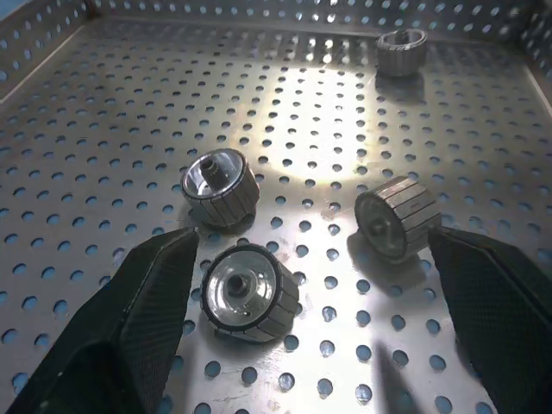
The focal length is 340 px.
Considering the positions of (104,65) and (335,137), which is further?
(104,65)

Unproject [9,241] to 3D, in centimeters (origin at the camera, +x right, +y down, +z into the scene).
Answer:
(-13.9, 1.6, 17.1)

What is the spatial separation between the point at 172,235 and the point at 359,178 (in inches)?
5.22

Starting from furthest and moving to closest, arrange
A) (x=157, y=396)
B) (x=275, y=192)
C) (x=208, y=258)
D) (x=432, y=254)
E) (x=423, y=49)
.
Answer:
(x=423, y=49), (x=275, y=192), (x=208, y=258), (x=432, y=254), (x=157, y=396)

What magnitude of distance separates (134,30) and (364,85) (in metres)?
0.22

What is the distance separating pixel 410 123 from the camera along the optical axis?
0.23m

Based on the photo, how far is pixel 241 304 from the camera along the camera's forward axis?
0.13 meters

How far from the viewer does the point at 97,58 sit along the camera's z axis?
0.913 feet

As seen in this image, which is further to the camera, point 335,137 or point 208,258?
point 335,137

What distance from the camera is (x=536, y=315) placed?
0.06m

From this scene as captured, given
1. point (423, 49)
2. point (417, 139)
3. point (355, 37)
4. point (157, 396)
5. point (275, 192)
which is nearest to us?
point (157, 396)

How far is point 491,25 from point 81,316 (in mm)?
363

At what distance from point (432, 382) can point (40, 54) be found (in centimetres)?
35.2

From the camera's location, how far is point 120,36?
30.2cm

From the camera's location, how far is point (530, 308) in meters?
0.06

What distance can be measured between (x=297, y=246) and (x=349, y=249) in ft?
0.09

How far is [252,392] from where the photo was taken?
13.0 cm

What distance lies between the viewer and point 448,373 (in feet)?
0.44

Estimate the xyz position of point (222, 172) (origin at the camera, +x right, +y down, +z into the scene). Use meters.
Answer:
(-0.027, -0.019, 0.167)

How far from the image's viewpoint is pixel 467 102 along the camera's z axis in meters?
0.24

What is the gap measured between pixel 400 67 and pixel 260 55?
0.11 meters

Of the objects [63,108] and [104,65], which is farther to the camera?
[104,65]

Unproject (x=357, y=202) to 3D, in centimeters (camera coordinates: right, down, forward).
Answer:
(3.8, -0.4, 16.3)
